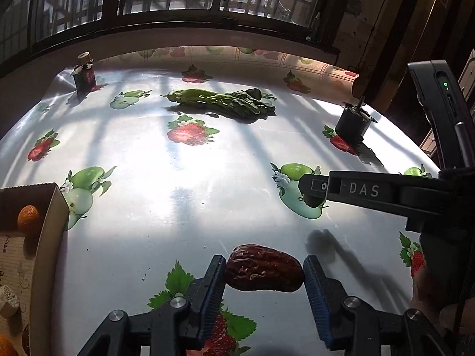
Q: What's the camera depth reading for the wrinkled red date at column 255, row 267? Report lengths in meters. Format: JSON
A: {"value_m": 0.107}
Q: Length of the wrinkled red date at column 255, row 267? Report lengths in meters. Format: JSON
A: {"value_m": 0.041}
